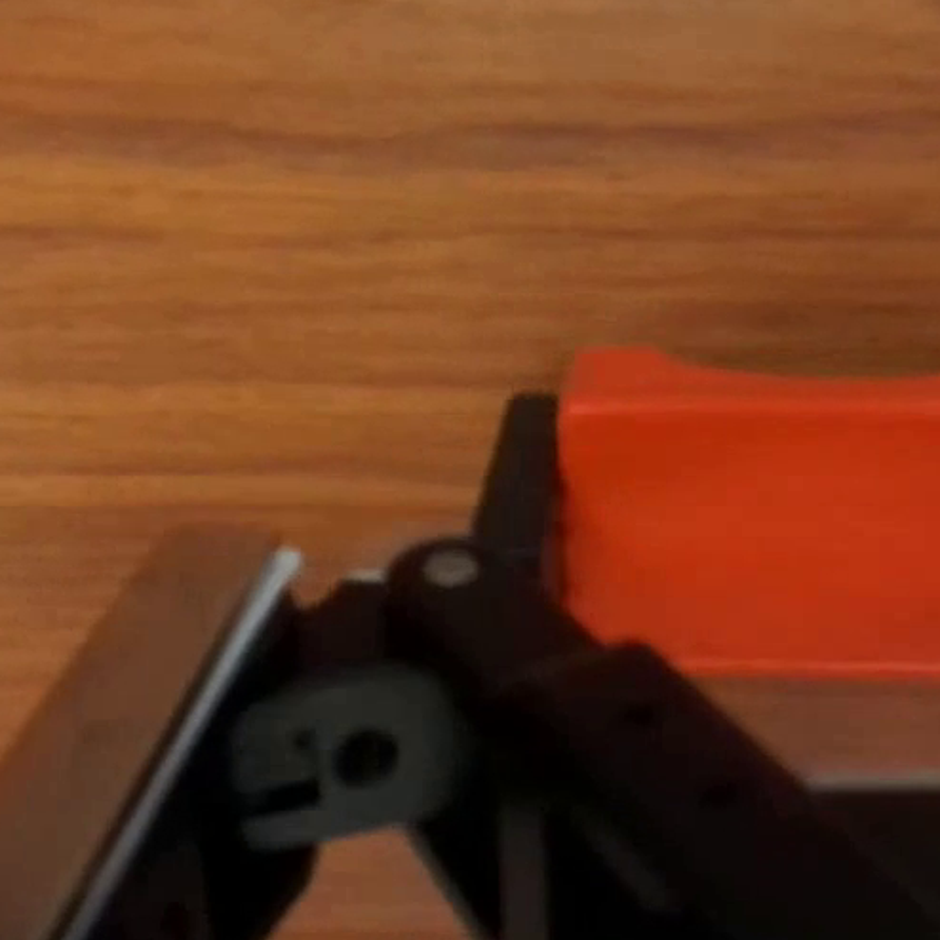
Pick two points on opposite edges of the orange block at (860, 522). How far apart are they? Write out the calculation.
Actual span ≈ 3.2 cm
Opposite edges: (860, 381), (860, 676)
Apparent span = 676 - 381 = 295 px
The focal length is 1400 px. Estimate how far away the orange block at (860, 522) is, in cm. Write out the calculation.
Depth = focal length · actual span / apparent span = 1400 · 3.2 / 295 = 15.2 cm
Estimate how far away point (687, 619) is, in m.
0.150
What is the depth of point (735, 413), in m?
0.145
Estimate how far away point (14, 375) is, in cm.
19.5
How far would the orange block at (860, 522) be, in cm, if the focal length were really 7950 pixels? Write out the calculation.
Depth = focal length · actual span / apparent span = 7950 · 3.2 / 295 = 86.2 cm
